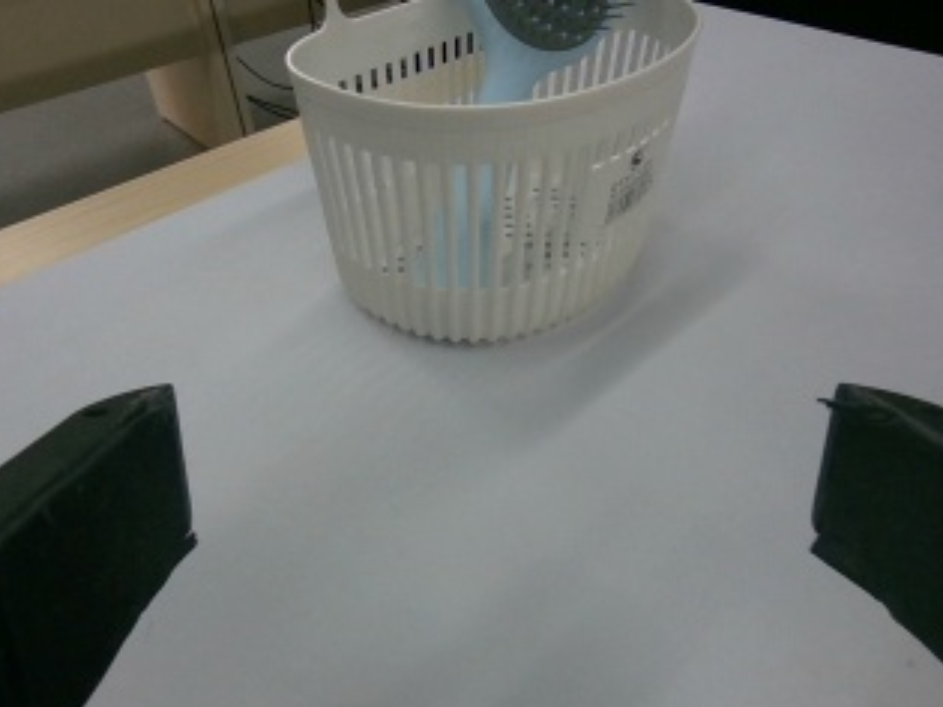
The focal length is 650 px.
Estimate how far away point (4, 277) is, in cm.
34.7
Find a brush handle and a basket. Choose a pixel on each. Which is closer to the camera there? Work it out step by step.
Brush handle: at (510, 73), depth ≈ 26.0 cm
Basket: at (495, 187), depth ≈ 20.9 cm
Comparison: 20.9 < 26.0
Closer: basket
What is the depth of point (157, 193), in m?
0.408
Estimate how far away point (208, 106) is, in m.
1.747
